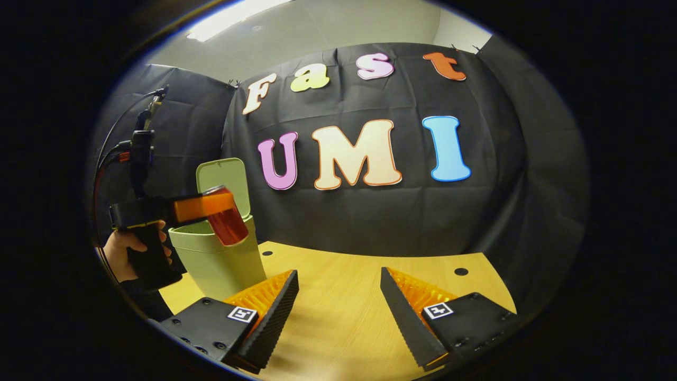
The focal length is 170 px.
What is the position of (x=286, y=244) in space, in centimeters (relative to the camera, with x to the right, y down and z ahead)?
(-28.4, 30.3, 84.0)

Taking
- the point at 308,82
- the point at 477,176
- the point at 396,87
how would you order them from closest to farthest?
the point at 477,176 < the point at 396,87 < the point at 308,82

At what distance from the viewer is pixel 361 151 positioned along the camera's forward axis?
0.671 meters

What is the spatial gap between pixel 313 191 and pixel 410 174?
428 millimetres

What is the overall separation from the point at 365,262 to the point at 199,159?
3.703 feet

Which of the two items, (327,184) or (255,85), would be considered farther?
(255,85)

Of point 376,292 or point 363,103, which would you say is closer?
point 376,292

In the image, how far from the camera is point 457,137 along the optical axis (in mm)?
529

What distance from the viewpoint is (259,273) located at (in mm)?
398

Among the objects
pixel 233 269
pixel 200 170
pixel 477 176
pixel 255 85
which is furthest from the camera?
pixel 255 85

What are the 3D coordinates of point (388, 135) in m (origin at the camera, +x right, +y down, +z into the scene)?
(0.198, -0.274, 0.629)

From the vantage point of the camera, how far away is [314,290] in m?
0.462

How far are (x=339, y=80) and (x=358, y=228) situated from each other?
829 mm

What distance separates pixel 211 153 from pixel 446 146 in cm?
131.4

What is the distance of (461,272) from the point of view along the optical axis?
1.405ft

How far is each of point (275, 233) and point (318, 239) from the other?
0.261 m

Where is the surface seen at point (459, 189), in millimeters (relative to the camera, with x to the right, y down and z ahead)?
(474, -24, 544)

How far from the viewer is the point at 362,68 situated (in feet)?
2.084

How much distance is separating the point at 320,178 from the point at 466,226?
26.69 inches

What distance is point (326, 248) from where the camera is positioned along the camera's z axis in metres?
0.767

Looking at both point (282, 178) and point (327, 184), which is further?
point (282, 178)

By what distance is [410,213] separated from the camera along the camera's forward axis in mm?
624

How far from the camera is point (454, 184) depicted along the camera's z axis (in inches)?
21.72
